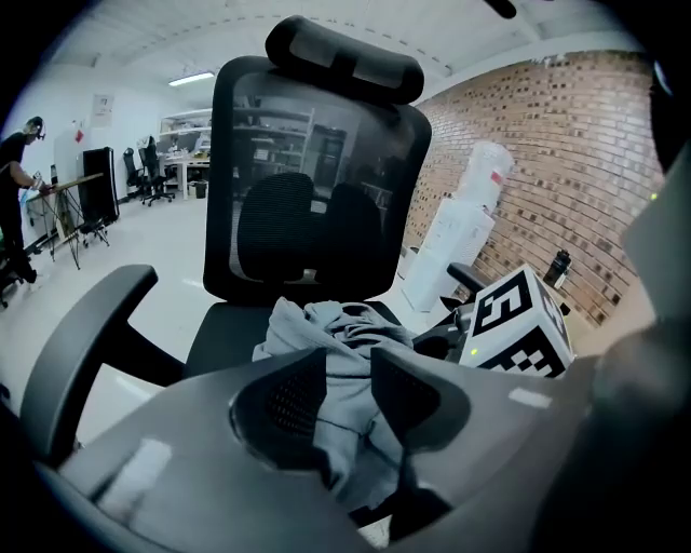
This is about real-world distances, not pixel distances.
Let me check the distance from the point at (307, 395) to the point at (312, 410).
0.020 m.
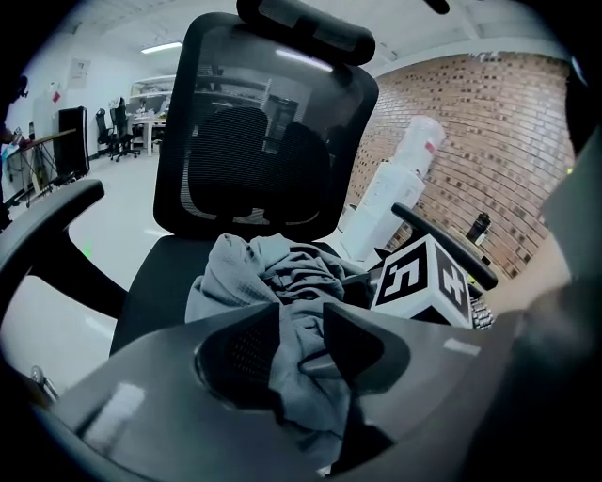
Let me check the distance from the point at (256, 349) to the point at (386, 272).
0.150 m.
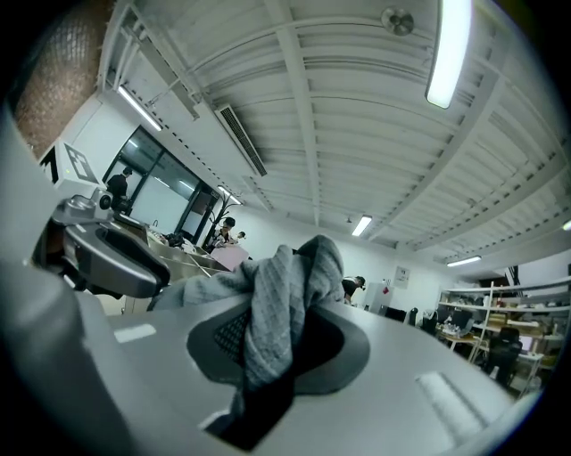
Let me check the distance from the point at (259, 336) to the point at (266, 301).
0.024 m.
